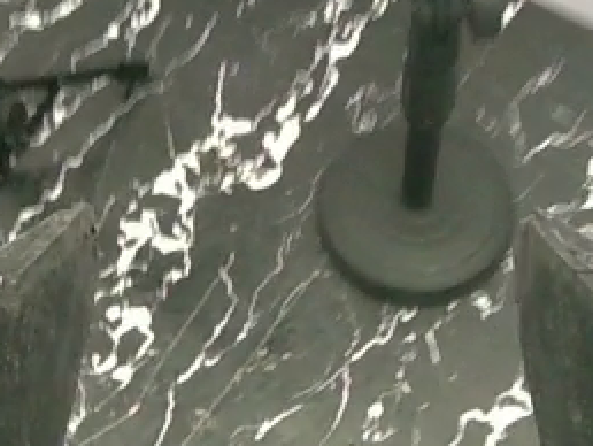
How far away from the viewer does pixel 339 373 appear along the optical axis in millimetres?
475

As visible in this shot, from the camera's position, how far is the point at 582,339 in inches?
4.46

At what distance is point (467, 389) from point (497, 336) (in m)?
0.033

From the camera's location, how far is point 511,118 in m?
0.536

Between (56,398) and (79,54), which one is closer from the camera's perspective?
(56,398)

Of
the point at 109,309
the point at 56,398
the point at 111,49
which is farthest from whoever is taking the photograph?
the point at 111,49

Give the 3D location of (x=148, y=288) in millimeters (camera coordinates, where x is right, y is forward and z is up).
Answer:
(-81, 503, -35)

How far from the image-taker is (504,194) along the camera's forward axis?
1.683ft

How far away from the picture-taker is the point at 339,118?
543 mm

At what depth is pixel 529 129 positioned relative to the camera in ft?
1.745

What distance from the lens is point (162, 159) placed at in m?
0.539

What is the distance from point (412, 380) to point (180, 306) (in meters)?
0.129

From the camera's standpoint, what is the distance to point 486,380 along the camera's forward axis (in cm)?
46.9

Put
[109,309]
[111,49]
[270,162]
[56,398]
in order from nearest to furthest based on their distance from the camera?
[56,398] → [109,309] → [270,162] → [111,49]

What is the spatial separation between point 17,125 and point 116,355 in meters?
0.145

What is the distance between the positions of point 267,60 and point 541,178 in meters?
0.183

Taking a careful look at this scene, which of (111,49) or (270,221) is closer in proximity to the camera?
(270,221)

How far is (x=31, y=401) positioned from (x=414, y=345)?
14.72 inches

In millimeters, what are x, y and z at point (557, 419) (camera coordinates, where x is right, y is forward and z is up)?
(36, 127, -27)

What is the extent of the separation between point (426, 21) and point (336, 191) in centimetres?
18.2

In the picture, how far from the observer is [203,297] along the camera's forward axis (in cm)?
49.9

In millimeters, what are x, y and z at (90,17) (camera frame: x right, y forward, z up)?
(-137, 590, 137)
